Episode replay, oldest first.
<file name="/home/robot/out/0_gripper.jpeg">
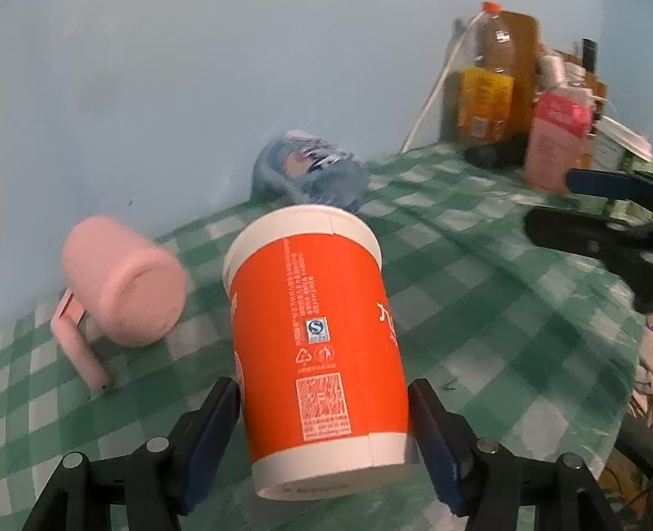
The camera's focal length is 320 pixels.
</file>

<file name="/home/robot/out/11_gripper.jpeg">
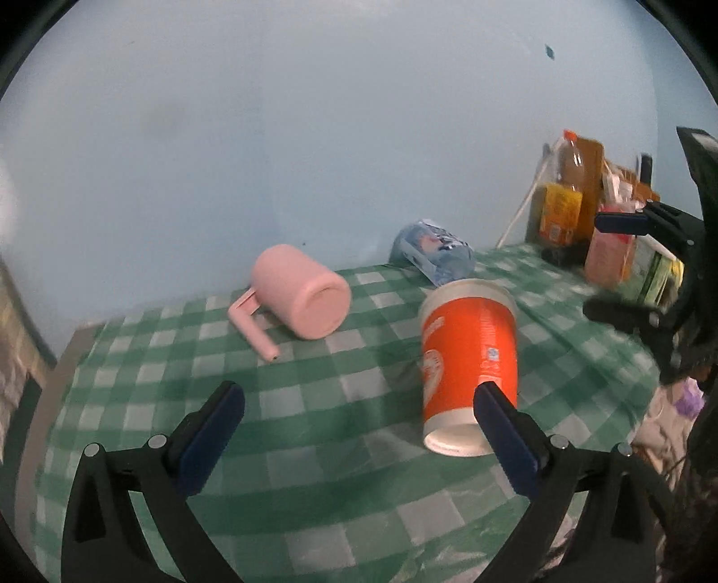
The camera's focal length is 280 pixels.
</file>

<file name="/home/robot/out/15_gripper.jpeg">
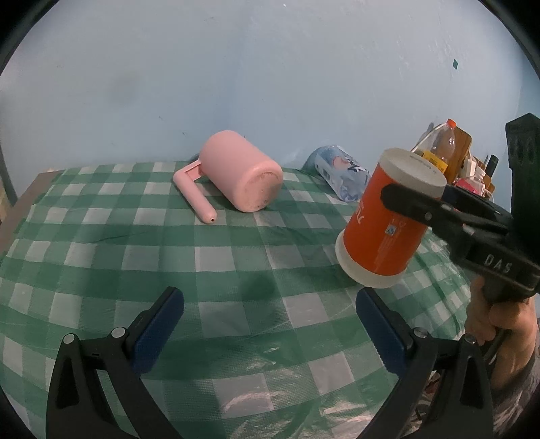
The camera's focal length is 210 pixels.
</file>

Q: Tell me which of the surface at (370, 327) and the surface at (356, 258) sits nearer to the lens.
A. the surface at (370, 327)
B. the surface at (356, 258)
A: A
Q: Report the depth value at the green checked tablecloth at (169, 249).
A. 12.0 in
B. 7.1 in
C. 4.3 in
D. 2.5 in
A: B
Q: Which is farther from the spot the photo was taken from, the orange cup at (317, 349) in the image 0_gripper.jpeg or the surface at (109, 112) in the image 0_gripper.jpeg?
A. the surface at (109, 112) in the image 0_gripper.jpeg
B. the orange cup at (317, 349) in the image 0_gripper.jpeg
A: A
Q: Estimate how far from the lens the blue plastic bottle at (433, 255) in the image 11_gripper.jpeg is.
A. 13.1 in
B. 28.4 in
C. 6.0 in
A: A
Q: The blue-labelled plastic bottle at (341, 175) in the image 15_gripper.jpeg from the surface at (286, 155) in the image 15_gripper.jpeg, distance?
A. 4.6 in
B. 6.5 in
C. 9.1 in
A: A
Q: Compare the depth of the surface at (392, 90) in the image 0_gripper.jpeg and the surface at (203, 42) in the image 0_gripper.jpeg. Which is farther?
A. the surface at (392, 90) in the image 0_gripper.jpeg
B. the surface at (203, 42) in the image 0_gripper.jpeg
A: A
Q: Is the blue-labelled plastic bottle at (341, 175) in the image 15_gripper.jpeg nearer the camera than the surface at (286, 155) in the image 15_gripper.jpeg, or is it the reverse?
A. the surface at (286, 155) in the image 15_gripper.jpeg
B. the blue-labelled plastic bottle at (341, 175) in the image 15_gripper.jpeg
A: B
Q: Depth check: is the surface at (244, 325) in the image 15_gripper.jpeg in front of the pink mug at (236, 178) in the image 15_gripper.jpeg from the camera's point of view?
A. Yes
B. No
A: A
